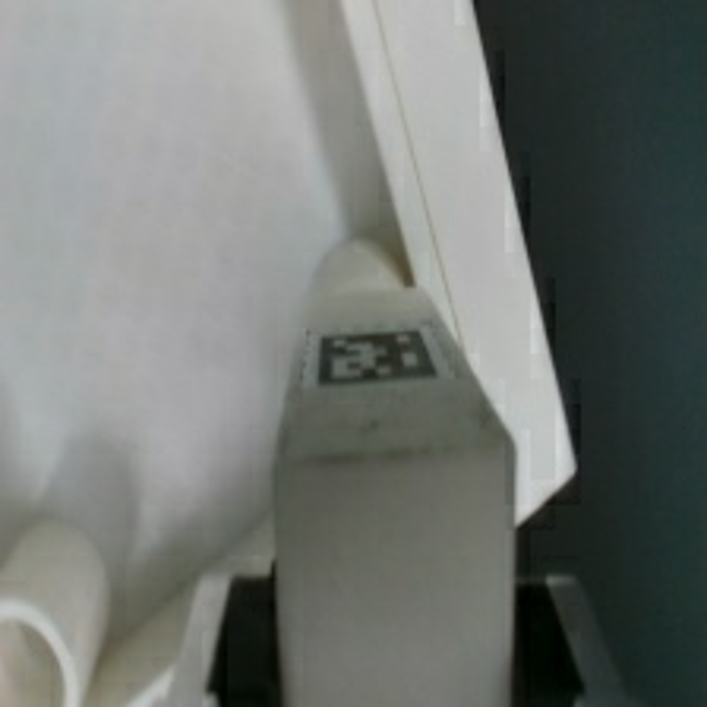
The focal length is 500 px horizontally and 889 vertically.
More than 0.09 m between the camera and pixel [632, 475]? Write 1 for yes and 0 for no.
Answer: 1
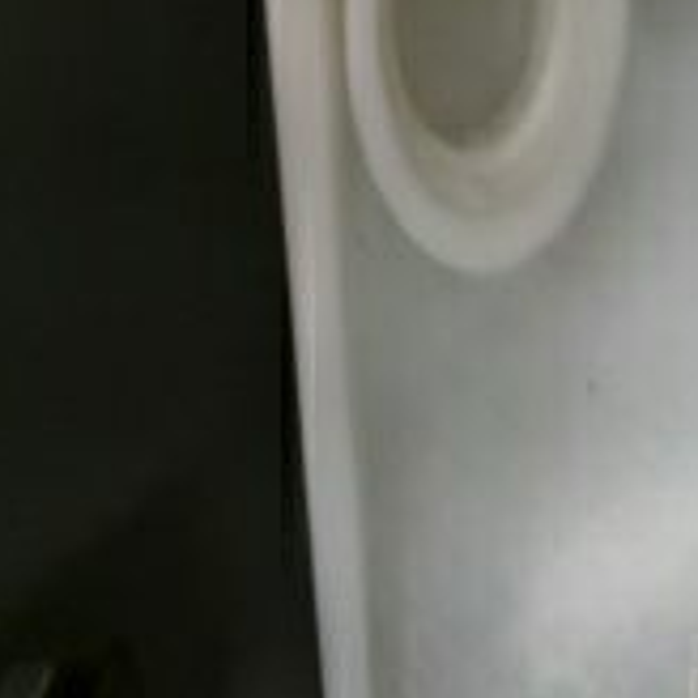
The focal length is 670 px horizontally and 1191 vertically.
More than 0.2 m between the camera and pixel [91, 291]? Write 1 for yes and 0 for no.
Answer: 0
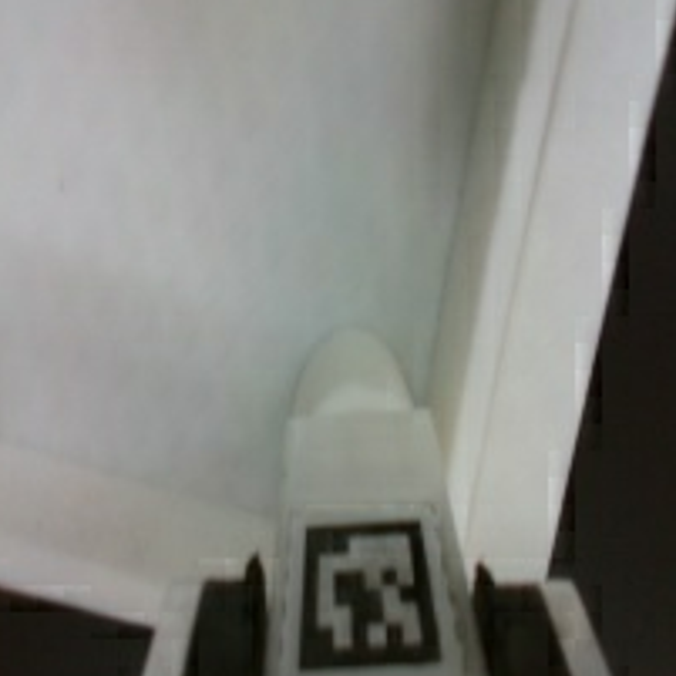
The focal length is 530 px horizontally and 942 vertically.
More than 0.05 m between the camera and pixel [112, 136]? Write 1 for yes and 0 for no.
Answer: 1
